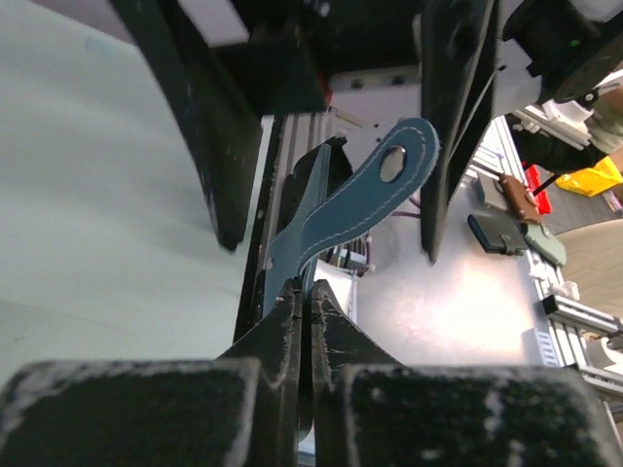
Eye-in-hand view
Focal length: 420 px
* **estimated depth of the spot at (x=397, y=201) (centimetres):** 10.2
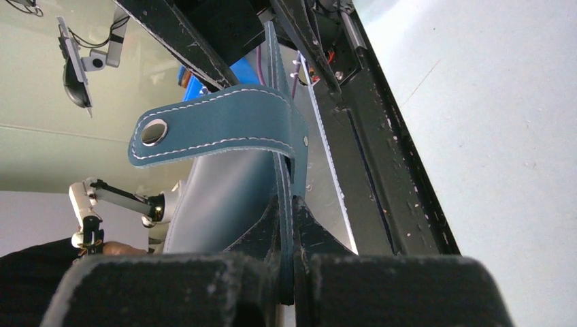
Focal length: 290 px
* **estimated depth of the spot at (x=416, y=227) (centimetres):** 36.4
